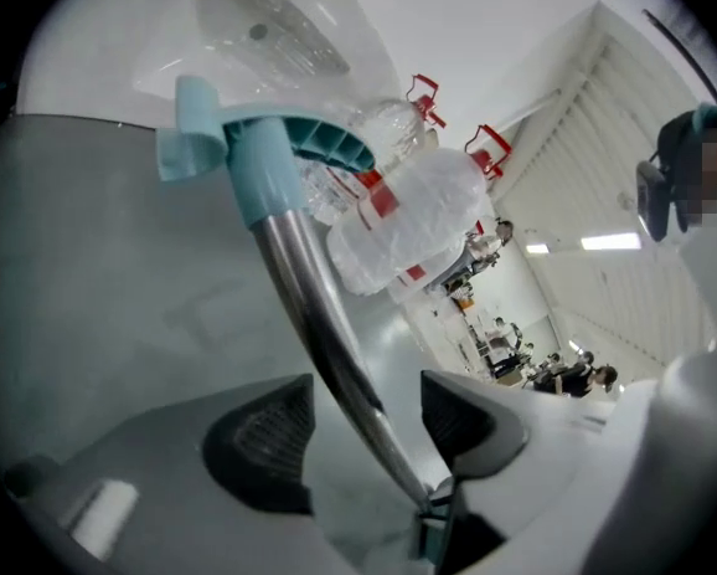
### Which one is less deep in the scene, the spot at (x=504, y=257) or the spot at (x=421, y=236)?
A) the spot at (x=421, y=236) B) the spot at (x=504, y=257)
A

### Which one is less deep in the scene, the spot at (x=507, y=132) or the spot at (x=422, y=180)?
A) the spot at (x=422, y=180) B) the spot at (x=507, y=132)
A

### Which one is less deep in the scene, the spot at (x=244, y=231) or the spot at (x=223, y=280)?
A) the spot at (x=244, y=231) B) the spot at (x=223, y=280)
B

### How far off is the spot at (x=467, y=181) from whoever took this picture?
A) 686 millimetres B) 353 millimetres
B

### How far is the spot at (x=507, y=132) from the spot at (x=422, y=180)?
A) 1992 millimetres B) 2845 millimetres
B

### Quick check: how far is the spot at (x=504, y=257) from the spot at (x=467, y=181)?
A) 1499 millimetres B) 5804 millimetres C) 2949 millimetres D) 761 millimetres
B

